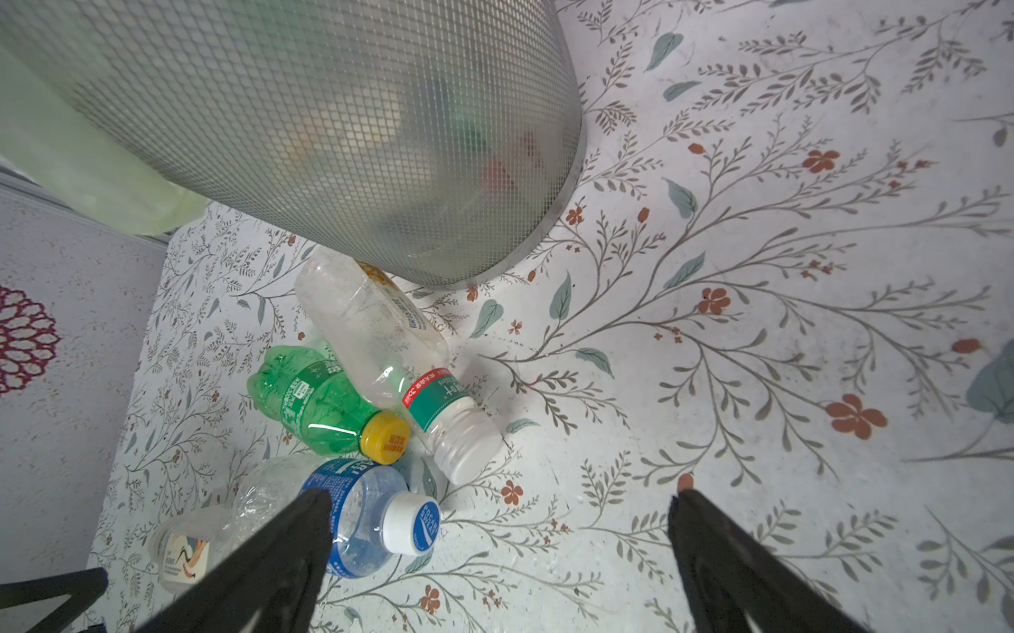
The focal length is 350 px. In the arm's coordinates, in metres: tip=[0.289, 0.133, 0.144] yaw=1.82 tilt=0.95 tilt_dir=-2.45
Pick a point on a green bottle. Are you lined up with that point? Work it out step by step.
Green bottle: pixel (301, 390)
Spot straight below the gripper: (620, 477)
Error right in the picture ≈ -0.210 m
Error up in the picture ≈ 0.054 m
Picture right, in the arm's axes = (cos(yaw), sin(yaw)) = (cos(1.82), sin(1.82)) = (-0.247, 0.969)
Picture up, in the arm's axes = (-sin(yaw), cos(yaw)) = (-0.969, -0.247)
Move = error right * picture right + error up * picture up = -0.210 * (-0.247, 0.969) + 0.054 * (-0.969, -0.247) = (0.000, -0.217) m
Goal = tip + move = (0.289, 0.133) + (0.000, -0.217) = (0.289, -0.084) m
Length of the move = sqrt(0.000^2 + (-0.217)^2) = 0.217 m
Lined up (within 0.02 m)? 0.217 >= 0.02, so no
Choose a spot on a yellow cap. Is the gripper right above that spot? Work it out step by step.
Yellow cap: pixel (385, 433)
Spot straight below the gripper: (620, 477)
Error right in the picture ≈ -0.141 m
Error up in the picture ≈ 0.025 m
Picture right, in the arm's axes = (cos(yaw), sin(yaw)) = (cos(1.82), sin(1.82)) = (-0.247, 0.969)
Picture up, in the arm's axes = (-sin(yaw), cos(yaw)) = (-0.969, -0.247)
Move = error right * picture right + error up * picture up = -0.141 * (-0.247, 0.969) + 0.025 * (-0.969, -0.247) = (0.011, -0.143) m
Goal = tip + move = (0.289, 0.133) + (0.011, -0.143) = (0.300, -0.010) m
Length of the move = sqrt(0.011^2 + (-0.143)^2) = 0.143 m
Lined up (within 0.02 m)? 0.143 >= 0.02, so no
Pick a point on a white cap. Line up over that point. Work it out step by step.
White cap: pixel (410, 526)
Spot straight below the gripper: (620, 477)
Error right in the picture ≈ -0.112 m
Error up in the picture ≈ -0.024 m
Picture right, in the arm's axes = (cos(yaw), sin(yaw)) = (cos(1.82), sin(1.82)) = (-0.247, 0.969)
Picture up, in the arm's axes = (-sin(yaw), cos(yaw)) = (-0.969, -0.247)
Move = error right * picture right + error up * picture up = -0.112 * (-0.247, 0.969) + (-0.024) * (-0.969, -0.247) = (0.051, -0.103) m
Goal = tip + move = (0.289, 0.133) + (0.051, -0.103) = (0.340, 0.030) m
Length of the move = sqrt(0.051^2 + (-0.103)^2) = 0.115 m
Lined up to begin with (within 0.02 m)? 0.115 >= 0.02, so no
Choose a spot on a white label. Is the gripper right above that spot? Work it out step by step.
White label: pixel (188, 552)
Spot straight below the gripper: (620, 477)
Error right in the picture ≈ -0.320 m
Error up in the picture ≈ -0.054 m
Picture right, in the arm's axes = (cos(yaw), sin(yaw)) = (cos(1.82), sin(1.82)) = (-0.247, 0.969)
Picture up, in the arm's axes = (-sin(yaw), cos(yaw)) = (-0.969, -0.247)
Move = error right * picture right + error up * picture up = -0.320 * (-0.247, 0.969) + (-0.054) * (-0.969, -0.247) = (0.131, -0.297) m
Goal = tip + move = (0.289, 0.133) + (0.131, -0.297) = (0.420, -0.164) m
Length of the move = sqrt(0.131^2 + (-0.297)^2) = 0.325 m
Lined up (within 0.02 m)? 0.325 >= 0.02, so no
